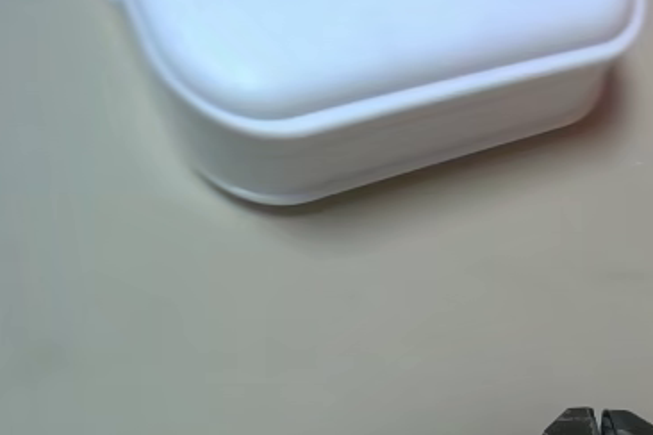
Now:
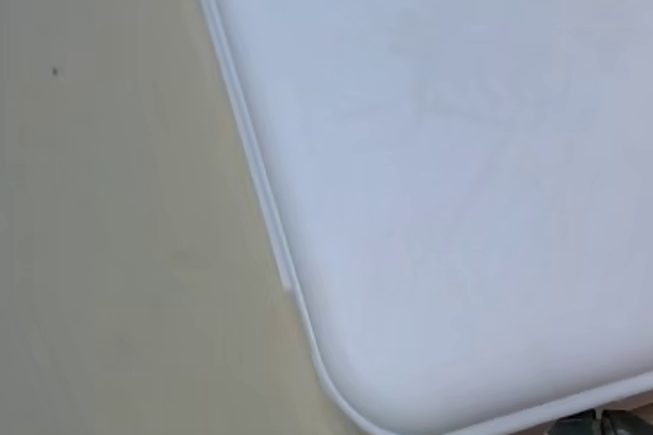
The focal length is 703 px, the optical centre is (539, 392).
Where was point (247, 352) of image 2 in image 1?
[80, 95]
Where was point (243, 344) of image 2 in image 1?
[75, 88]
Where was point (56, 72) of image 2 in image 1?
out of view
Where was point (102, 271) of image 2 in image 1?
out of view
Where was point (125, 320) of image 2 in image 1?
out of view
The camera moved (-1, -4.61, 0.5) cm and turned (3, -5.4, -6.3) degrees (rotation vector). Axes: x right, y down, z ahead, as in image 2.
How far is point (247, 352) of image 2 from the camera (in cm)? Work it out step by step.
In image 1: (80, 95)
Lens distortion: too large to triangulate
Depth by eye ≈ 12.6 cm
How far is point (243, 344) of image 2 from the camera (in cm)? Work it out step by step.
In image 1: (75, 88)
Lens distortion: too large to triangulate
Depth by eye ≈ 12.6 cm
